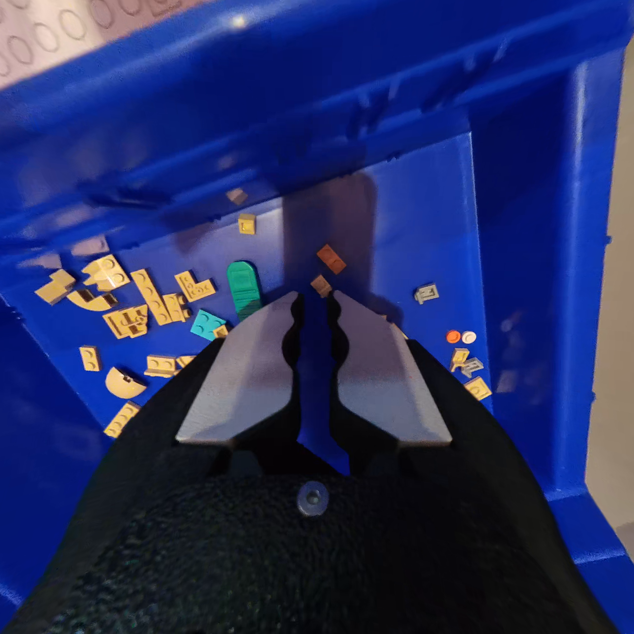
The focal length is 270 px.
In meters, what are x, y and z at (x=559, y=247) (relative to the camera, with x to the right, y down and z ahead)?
(0.091, -0.026, 0.100)

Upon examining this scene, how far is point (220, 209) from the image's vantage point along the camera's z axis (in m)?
0.12

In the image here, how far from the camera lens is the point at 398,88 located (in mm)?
61

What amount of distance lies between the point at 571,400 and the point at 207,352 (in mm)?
160

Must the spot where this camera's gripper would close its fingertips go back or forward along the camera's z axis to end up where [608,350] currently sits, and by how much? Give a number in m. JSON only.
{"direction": "forward", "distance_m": 0.030}

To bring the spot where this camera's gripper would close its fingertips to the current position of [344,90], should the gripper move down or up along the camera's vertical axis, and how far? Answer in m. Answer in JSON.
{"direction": "up", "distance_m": 0.036}

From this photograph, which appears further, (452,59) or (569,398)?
(569,398)

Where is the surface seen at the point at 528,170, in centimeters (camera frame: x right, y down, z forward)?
(8.1, -5.6, 10.2)

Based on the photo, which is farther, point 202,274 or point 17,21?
point 202,274

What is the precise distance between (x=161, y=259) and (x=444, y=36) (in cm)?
14.4

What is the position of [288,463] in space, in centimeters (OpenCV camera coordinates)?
(-2.0, 10.1, 18.4)

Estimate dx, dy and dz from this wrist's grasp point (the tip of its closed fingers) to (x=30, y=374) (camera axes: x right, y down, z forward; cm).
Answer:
(-16.3, 4.4, 1.0)

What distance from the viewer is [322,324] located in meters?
0.16

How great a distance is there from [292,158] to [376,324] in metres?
0.06

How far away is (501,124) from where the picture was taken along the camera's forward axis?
107 mm

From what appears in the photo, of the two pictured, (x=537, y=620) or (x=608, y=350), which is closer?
(x=537, y=620)

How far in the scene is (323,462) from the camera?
195 mm

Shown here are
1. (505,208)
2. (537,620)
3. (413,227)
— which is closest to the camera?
(537,620)

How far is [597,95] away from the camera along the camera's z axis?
0.263 feet

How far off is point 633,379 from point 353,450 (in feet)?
0.77

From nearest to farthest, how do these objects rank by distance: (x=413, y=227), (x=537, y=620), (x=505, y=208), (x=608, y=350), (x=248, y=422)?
(x=537, y=620) < (x=248, y=422) < (x=505, y=208) < (x=413, y=227) < (x=608, y=350)

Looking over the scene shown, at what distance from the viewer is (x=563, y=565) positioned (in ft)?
0.15

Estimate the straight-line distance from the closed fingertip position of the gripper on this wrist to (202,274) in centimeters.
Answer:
6.4

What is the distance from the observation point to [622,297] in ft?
0.53

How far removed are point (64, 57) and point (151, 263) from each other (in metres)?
0.08

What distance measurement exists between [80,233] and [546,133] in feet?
0.54

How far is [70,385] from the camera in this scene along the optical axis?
17.0cm
